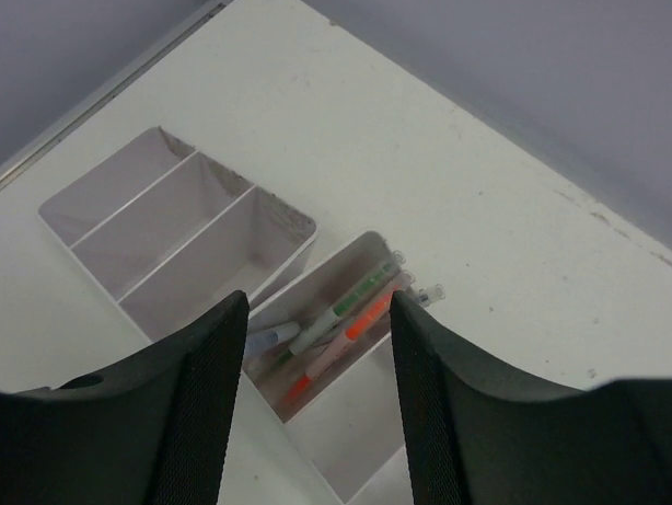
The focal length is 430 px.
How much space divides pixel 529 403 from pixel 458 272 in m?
0.323

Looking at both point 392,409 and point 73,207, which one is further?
point 392,409

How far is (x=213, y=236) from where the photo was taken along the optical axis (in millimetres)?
235

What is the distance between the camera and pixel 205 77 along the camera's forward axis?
391mm

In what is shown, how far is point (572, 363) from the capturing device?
349 mm

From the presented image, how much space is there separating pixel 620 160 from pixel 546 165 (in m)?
0.066

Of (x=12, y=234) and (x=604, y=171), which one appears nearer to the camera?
(x=12, y=234)

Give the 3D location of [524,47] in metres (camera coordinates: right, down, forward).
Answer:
(0.168, -0.182, 0.375)

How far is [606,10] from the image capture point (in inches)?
12.50

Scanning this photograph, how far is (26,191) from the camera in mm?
329

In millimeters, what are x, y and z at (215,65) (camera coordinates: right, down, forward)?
(-113, -175, 397)

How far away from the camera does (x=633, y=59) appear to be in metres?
0.332

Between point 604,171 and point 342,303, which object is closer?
point 342,303

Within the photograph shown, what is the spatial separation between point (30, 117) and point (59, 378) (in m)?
0.231

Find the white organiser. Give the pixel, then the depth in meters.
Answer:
(178, 222), 0.299 meters

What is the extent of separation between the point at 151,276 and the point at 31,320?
15.5 centimetres

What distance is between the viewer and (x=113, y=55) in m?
0.405

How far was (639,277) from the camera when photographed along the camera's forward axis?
0.389 meters
